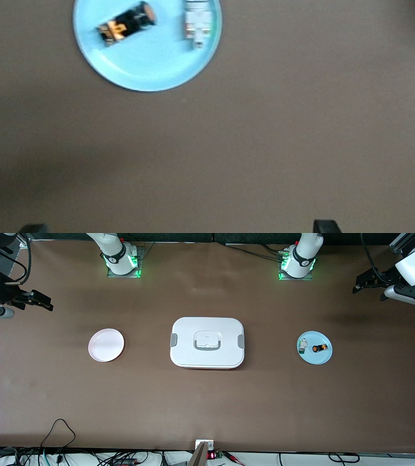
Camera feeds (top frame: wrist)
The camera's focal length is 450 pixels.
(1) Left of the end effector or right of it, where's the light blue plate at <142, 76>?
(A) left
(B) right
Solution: A
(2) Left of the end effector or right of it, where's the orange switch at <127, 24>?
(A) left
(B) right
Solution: A
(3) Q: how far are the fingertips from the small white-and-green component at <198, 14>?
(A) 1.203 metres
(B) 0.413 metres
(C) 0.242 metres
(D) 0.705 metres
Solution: B
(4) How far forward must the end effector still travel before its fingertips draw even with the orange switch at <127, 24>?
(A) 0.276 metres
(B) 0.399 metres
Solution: B
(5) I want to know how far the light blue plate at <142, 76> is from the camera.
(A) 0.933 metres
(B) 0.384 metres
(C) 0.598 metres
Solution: C
